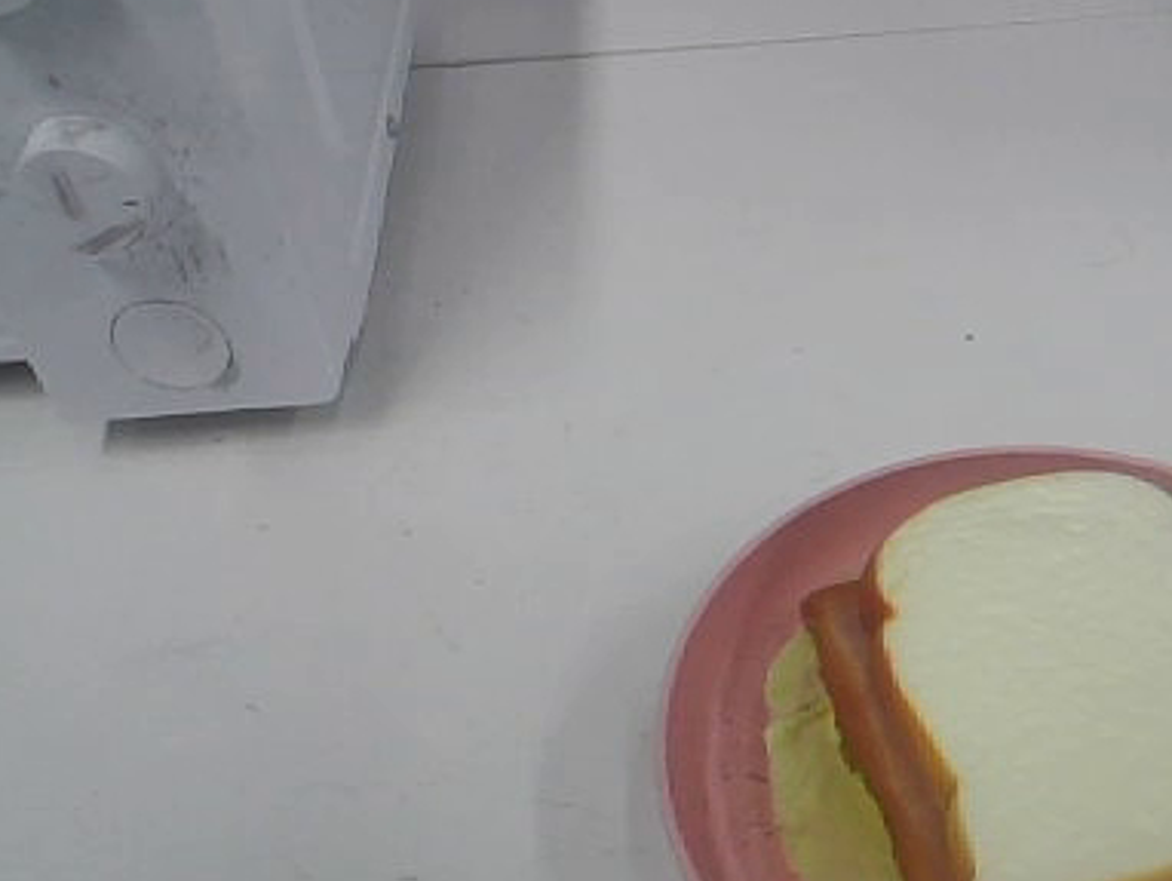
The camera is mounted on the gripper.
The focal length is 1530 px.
**If the image were rotated by two quarter turns, would the sandwich sit on the left or right?**
Left.

**If you cut the photo vertically between the round button @ (173,342) and the sandwich, would the sandwich be on the right-hand piece?**
Yes.

